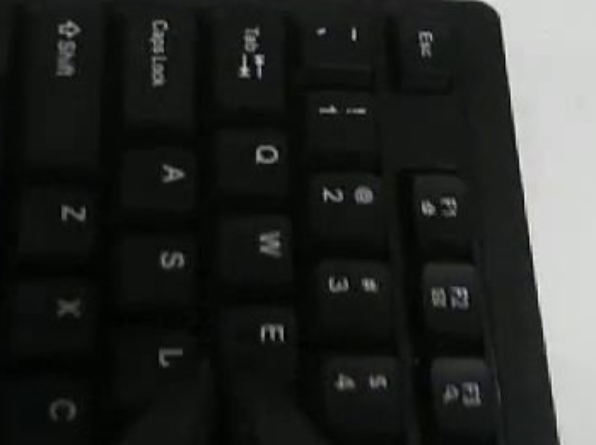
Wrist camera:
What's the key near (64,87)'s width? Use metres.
0.014
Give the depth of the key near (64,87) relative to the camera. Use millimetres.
168
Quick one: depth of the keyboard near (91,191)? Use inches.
6.4
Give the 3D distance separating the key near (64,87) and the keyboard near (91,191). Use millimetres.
23
